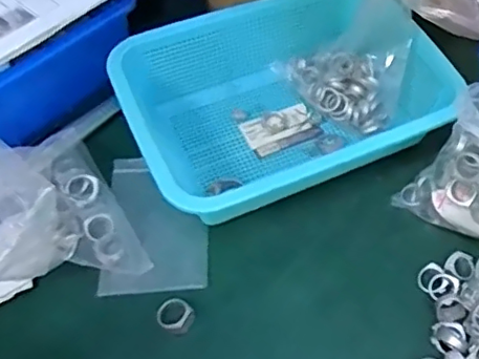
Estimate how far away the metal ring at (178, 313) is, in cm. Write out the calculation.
Edge pixels: (155, 316), (195, 316)
Physical size ≈ 2.9 cm
Size in the image = 195 - 155 = 40 px
Focal length ≈ 610 px
Distance from the camera = focal length × physical size / size in the image = 610 × 2.9 / 40 = 44.2 cm
